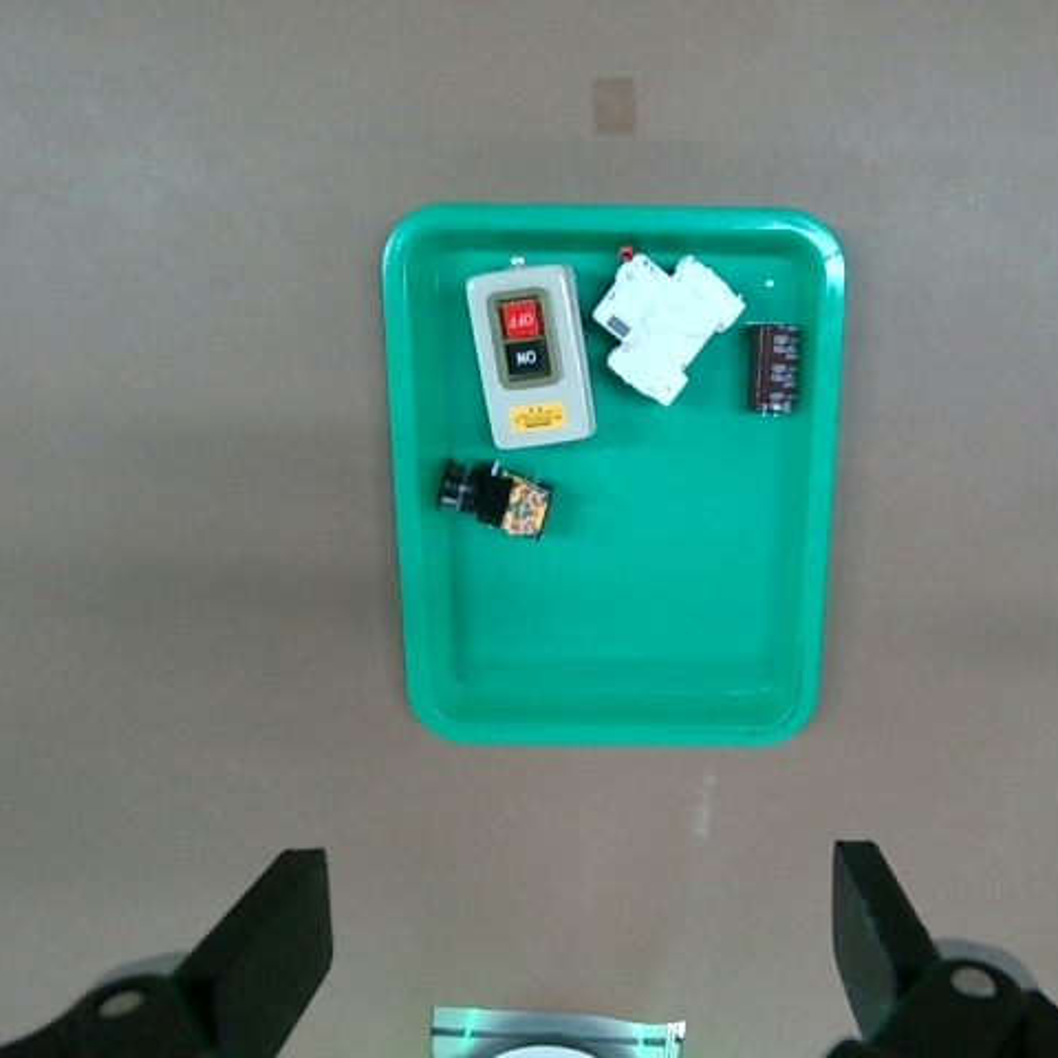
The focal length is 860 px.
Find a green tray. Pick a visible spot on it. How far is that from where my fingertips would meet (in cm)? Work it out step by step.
Where the fingertips would meet: pixel (585, 861), depth ≈ 16.4 cm
Green tray: pixel (660, 618), depth ≈ 56.6 cm
Forward = object depth − fingertip depth = 56.6 − 16.4 = 40.2 cm
Right of the fingertips ≈ 2.4 cm
Down from the fingertips ≈ -1.0 cm
Distance = √(forward² + right² + down²) = √(40.2² + 2.4² + (-1.0)²) = 40.3 cm
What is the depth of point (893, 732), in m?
0.592
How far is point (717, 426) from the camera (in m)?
0.532
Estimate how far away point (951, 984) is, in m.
0.104
